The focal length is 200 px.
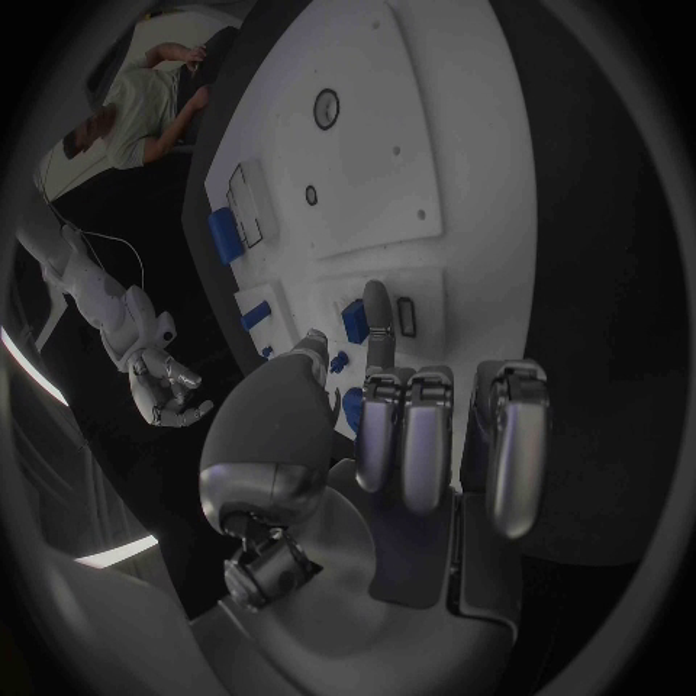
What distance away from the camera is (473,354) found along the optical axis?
0.119 metres

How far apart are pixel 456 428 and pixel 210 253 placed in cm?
52.2

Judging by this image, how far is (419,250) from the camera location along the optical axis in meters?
0.111

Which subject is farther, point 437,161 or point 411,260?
point 411,260

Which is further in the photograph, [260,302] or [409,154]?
[260,302]

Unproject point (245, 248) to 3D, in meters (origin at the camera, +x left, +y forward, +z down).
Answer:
(0.149, 0.239, -0.112)

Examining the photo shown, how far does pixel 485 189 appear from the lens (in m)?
0.073

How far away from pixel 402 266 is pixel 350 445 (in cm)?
28.8

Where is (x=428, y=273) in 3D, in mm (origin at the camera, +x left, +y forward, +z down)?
(-44, 107, -35)

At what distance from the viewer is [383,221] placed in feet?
0.354

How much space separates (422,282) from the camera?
0.112 m

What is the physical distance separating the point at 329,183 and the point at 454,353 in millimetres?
128

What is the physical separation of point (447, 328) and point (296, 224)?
14.6 cm

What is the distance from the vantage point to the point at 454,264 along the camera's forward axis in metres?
0.102

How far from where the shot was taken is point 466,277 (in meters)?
0.101

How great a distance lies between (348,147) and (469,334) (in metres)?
0.121

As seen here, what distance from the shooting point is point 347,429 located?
0.305 m

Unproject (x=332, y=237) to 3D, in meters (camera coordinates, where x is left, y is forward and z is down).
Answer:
(0.014, 0.136, -0.066)

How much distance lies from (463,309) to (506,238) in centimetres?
4.4

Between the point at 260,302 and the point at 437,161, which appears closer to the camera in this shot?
the point at 437,161

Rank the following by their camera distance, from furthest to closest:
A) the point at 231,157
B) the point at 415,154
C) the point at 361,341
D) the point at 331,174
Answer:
the point at 231,157, the point at 361,341, the point at 331,174, the point at 415,154

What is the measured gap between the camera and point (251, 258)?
0.241 m

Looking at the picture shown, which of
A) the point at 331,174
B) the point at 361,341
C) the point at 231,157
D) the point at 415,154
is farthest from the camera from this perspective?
the point at 231,157
